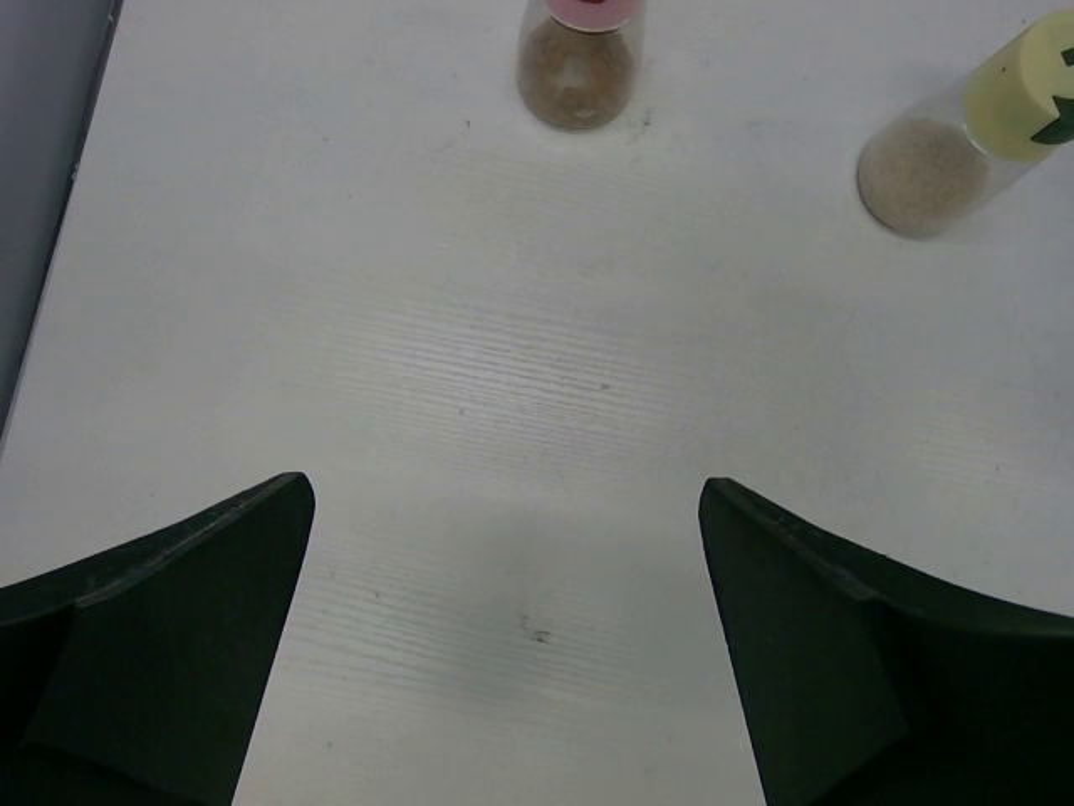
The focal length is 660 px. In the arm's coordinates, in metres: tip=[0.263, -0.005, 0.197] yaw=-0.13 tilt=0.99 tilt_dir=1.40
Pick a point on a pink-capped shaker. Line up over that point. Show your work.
Pink-capped shaker: at (579, 46)
Spot straight below the gripper: (499, 487)
Offset right in the image: about 0.034 m
Offset up in the image: about 0.196 m
Image right, in the arm's axes = (cos(yaw), sin(yaw)) = (cos(-0.13), sin(-0.13)) = (0.992, -0.130)
Image up, in the arm's axes = (-sin(yaw), cos(yaw)) = (0.130, 0.992)
Move = offset right * image right + offset up * image up = 0.034 * (0.992, -0.130) + 0.196 * (0.130, 0.992) = (0.059, 0.190) m
New position = tip + move = (0.263, -0.005) + (0.059, 0.190) = (0.322, 0.185) m
Length of the move = sqrt(0.059^2 + 0.190^2) = 0.199 m
Lined up already (within 0.02 m)? 0.199 >= 0.02, so no
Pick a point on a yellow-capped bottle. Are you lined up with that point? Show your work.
Yellow-capped bottle: at (964, 143)
Spot straight below the gripper: (499, 487)
Offset right in the image: about 0.199 m
Offset up in the image: about 0.148 m
Image right, in the arm's axes = (cos(yaw), sin(yaw)) = (cos(-0.13), sin(-0.13)) = (0.992, -0.130)
Image up, in the arm's axes = (-sin(yaw), cos(yaw)) = (0.130, 0.992)
Move = offset right * image right + offset up * image up = 0.199 * (0.992, -0.130) + 0.148 * (0.130, 0.992) = (0.217, 0.121) m
New position = tip + move = (0.263, -0.005) + (0.217, 0.121) = (0.480, 0.116) m
Length of the move = sqrt(0.217^2 + 0.121^2) = 0.248 m
Lined up (within 0.02 m)? 0.248 >= 0.02, so no
